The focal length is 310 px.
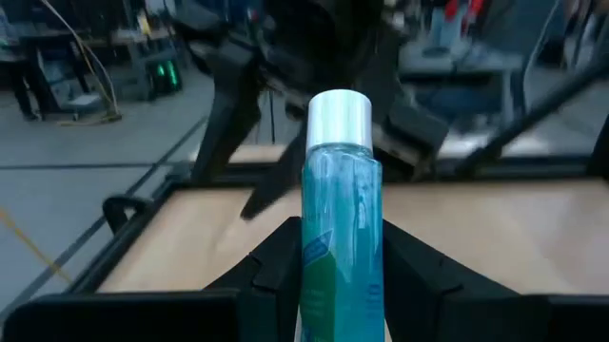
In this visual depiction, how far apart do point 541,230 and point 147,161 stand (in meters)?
2.745

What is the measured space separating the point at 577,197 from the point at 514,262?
20.8cm

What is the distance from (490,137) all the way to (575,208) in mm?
152

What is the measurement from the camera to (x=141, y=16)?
401.0 centimetres

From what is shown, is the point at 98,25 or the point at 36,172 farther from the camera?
the point at 98,25

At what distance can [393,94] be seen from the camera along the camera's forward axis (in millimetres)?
166

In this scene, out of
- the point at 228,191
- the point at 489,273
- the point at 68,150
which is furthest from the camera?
the point at 68,150

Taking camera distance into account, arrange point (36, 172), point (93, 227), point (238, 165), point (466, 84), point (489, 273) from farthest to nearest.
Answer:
point (36, 172)
point (93, 227)
point (466, 84)
point (238, 165)
point (489, 273)

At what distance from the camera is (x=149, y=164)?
8.244 ft

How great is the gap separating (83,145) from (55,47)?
1.550 meters

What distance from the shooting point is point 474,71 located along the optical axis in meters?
0.978

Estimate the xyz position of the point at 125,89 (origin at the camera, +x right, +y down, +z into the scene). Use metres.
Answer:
(-2.420, -1.126, 4.066)

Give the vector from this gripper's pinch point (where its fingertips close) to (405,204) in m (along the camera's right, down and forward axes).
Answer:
(0.140, 0.027, 0.360)

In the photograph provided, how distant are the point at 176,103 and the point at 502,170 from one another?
4156 millimetres

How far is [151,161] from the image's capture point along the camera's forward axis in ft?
8.397

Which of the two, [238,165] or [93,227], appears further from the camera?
[93,227]

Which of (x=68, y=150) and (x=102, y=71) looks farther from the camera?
(x=102, y=71)

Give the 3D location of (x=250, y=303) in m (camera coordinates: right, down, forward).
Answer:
(-0.008, 0.019, 0.045)

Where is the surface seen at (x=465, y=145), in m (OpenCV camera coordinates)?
(0.308, -0.055, 0.596)

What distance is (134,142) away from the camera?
2.924 metres

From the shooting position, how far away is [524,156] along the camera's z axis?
0.551 m

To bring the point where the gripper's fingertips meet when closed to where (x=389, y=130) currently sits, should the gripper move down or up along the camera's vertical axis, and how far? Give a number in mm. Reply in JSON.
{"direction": "up", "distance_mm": 42}

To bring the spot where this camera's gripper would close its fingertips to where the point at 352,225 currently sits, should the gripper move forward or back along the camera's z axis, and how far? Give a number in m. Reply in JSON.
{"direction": "back", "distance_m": 0.025}

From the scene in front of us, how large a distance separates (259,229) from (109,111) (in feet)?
13.631

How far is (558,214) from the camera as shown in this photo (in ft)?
1.410

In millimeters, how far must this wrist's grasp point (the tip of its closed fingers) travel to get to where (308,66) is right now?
106

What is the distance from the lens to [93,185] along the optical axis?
2270mm
